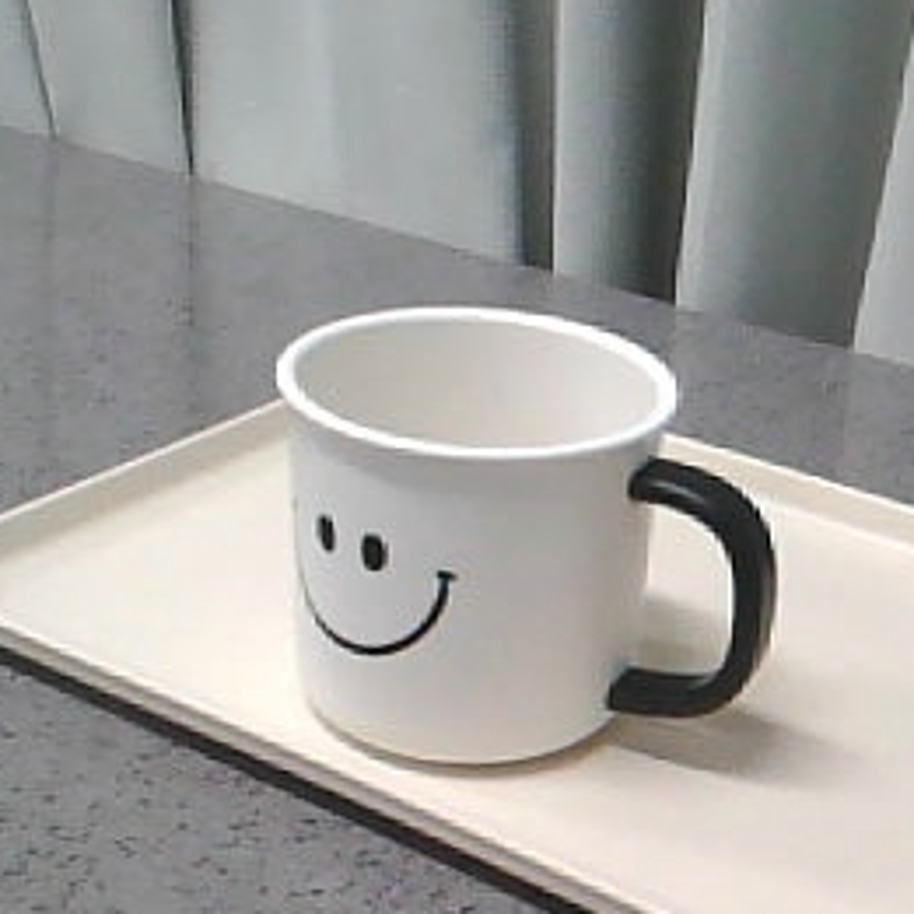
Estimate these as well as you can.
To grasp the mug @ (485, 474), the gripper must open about 0.107 meters.
